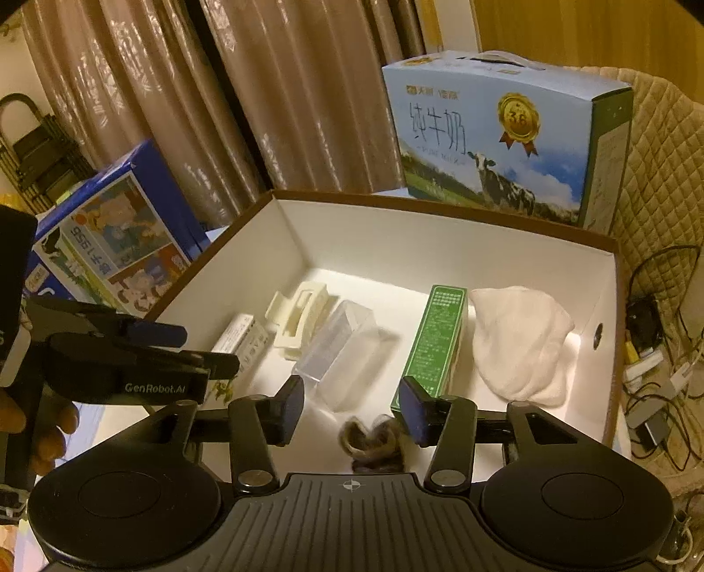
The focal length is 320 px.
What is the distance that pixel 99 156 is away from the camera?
4.285 feet

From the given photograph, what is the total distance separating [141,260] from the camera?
334 mm

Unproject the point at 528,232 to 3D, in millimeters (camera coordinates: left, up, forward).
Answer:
(-132, 54, 216)

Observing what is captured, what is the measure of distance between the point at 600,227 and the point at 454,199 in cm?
18.5

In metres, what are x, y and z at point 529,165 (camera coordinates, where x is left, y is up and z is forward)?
(-0.163, 0.127, 0.251)

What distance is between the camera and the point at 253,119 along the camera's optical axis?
3.909 feet

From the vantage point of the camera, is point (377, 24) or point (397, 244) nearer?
point (397, 244)

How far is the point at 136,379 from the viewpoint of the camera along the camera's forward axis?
12.9 centimetres

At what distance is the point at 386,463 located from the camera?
0.217 m

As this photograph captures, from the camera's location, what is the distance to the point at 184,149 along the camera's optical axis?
130.3 cm

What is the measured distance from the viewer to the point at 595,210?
24.4cm

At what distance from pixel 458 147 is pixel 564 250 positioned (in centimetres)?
18.2

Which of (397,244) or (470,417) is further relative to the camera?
(397,244)

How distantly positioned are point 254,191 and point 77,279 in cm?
123.9

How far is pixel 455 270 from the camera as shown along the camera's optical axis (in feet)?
0.944

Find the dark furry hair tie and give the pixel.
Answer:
[370,440]

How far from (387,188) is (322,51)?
2.217ft

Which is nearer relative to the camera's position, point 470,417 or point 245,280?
point 470,417
